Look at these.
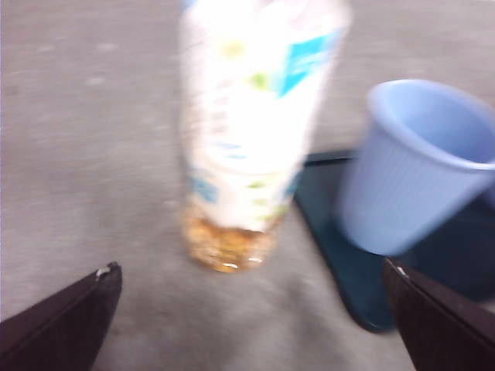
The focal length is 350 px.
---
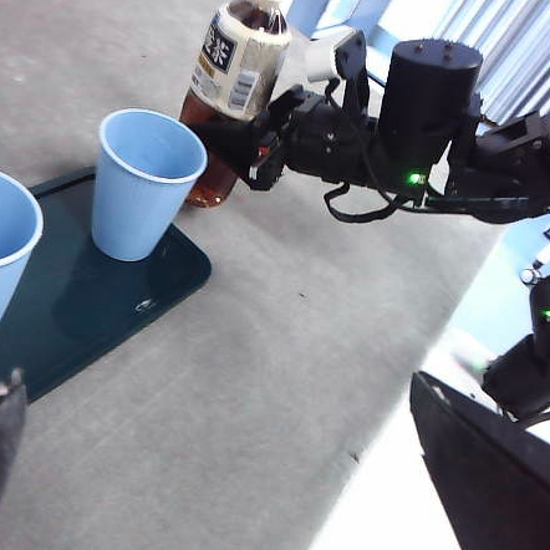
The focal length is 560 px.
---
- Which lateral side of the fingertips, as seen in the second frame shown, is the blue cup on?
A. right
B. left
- B
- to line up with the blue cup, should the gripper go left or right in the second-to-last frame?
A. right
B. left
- A
